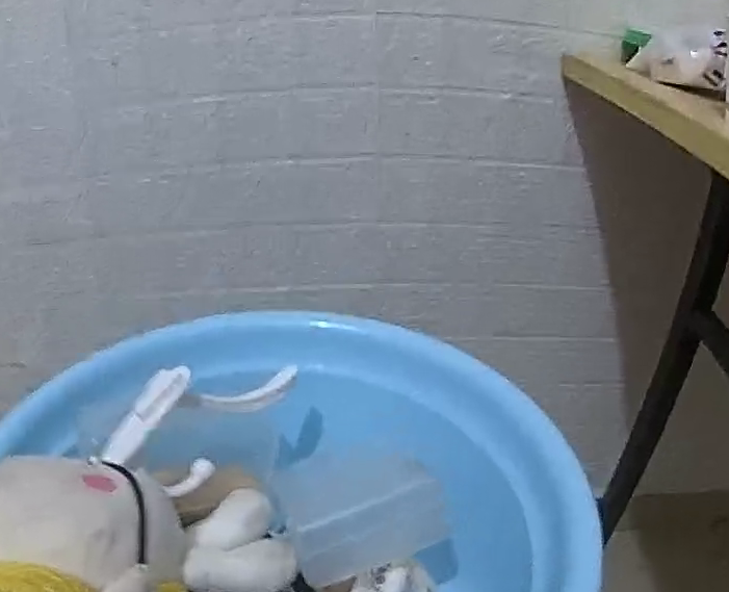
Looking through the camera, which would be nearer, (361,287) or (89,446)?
(89,446)

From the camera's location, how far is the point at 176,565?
7.40 inches

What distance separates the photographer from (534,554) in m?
0.232

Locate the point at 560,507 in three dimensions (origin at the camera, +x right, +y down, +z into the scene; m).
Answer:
(0.079, 0.077, 0.231)

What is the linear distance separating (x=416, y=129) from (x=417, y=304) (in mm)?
211

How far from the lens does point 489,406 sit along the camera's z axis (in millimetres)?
285

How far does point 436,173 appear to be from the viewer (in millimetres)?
680

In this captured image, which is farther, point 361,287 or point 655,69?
point 361,287

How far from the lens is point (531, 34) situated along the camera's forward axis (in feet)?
2.001

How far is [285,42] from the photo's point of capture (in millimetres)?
598

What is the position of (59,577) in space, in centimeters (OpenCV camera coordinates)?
(-8.1, 7.4, 14.4)

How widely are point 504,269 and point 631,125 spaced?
0.232 metres

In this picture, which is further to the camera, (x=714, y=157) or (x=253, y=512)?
(x=714, y=157)

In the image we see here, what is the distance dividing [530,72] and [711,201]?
0.227 m

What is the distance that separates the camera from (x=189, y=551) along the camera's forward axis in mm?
207

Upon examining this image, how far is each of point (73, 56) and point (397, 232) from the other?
0.392m

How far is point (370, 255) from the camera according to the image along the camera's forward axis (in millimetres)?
722

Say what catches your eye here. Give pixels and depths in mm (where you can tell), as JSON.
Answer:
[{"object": "light blue basin", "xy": [556, 479], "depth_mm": 241}, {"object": "cream plush toy", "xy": [47, 520], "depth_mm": 163}, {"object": "clear plastic box", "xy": [369, 510]}]
